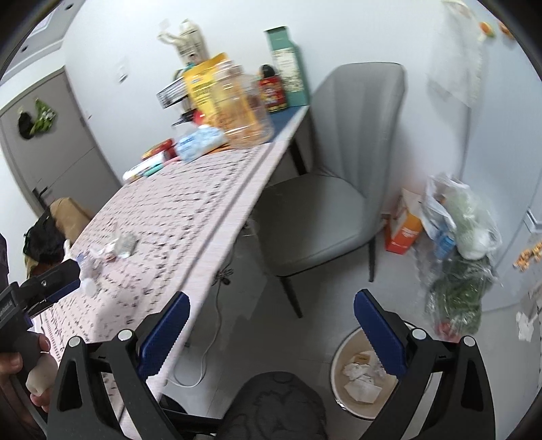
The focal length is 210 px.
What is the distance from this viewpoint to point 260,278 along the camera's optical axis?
3.666 feet

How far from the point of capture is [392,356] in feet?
0.208

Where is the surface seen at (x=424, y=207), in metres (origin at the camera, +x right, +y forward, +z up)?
(0.657, 0.708, 0.105)

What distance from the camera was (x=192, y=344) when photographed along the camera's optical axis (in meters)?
0.921

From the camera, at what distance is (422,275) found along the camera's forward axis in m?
0.786

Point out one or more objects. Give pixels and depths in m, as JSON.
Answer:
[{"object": "jar", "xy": [244, 108], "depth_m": 0.413}, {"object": "orange carton", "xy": [403, 230], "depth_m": 0.827}, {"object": "round bin", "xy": [362, 369], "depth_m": 0.487}, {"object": "grey chair", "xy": [325, 203], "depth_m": 0.709}]

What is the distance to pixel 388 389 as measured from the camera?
41.5 cm

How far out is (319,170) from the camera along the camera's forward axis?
85.1 centimetres

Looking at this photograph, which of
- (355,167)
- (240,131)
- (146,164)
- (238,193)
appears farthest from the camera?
(355,167)

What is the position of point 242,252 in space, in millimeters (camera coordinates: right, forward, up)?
(-179, 1298, -127)

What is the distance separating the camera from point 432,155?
2.294ft

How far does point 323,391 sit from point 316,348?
20.3 centimetres

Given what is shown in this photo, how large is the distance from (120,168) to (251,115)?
1735 millimetres

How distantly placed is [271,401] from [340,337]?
627 mm

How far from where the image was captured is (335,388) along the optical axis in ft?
1.079

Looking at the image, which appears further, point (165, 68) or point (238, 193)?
point (165, 68)

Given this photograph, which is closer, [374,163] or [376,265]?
[374,163]

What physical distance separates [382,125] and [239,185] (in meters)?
0.345
